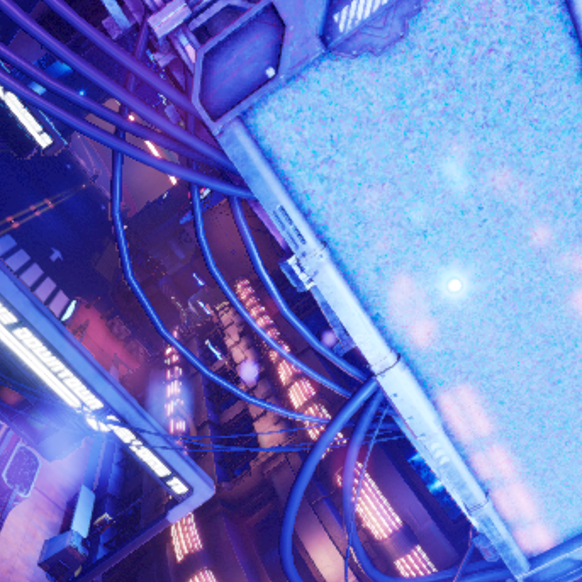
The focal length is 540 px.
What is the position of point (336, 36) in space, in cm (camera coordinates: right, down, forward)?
(35, -192, 442)

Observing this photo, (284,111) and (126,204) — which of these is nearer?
(284,111)

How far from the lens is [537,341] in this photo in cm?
551

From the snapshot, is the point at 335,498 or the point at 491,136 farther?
the point at 335,498

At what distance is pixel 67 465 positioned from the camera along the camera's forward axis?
787 inches

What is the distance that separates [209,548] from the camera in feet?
45.6

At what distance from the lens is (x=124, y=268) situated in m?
7.08

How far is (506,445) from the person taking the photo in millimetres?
5943

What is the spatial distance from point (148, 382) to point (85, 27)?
25750 mm

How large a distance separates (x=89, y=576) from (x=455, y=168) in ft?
30.1

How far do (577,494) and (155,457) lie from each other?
6417mm

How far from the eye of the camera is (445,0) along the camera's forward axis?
4437 millimetres

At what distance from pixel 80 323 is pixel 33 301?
25.3 metres

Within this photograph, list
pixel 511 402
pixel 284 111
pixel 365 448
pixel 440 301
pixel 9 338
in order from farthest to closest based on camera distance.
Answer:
1. pixel 365 448
2. pixel 9 338
3. pixel 511 402
4. pixel 440 301
5. pixel 284 111

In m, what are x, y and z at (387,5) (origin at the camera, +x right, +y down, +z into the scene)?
(0.73, -2.12, 4.39)

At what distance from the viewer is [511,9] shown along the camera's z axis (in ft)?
14.7

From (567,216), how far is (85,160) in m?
81.5

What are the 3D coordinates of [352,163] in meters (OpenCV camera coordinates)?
(0.52, -1.06, 4.80)

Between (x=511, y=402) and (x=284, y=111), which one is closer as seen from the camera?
(x=284, y=111)

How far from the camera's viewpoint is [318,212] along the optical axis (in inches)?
194

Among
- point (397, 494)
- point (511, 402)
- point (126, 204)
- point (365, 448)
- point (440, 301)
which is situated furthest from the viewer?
point (126, 204)

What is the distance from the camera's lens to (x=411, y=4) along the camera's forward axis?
4.41 metres

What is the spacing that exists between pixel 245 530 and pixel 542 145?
12.9m
